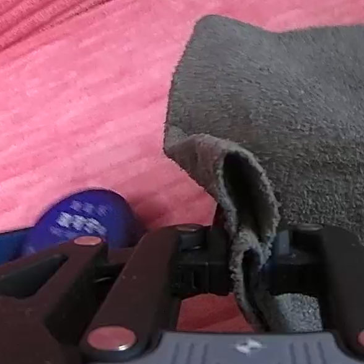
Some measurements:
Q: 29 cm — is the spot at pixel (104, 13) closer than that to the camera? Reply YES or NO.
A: NO.
